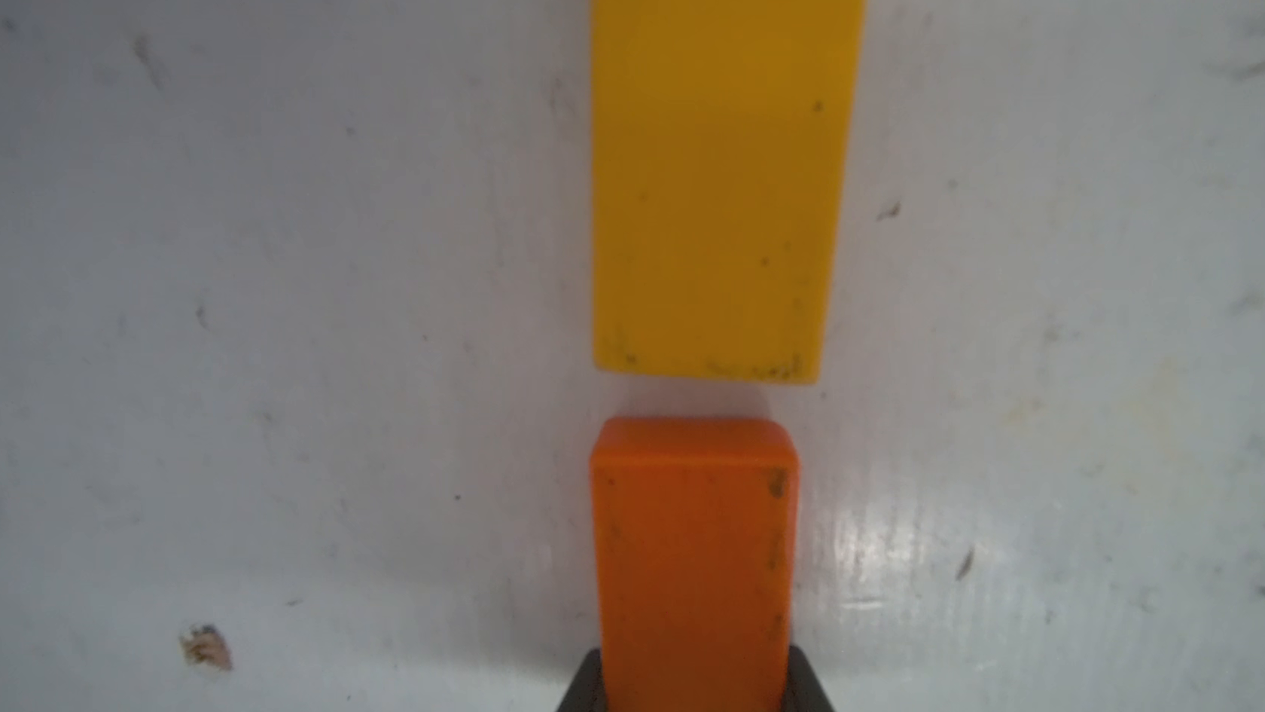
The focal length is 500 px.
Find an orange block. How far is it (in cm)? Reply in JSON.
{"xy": [700, 652], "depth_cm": 7.5}
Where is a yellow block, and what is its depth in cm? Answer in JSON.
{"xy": [690, 103], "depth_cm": 5.8}
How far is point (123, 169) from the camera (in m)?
0.072
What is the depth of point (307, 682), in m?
0.098
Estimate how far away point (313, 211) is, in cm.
7.3
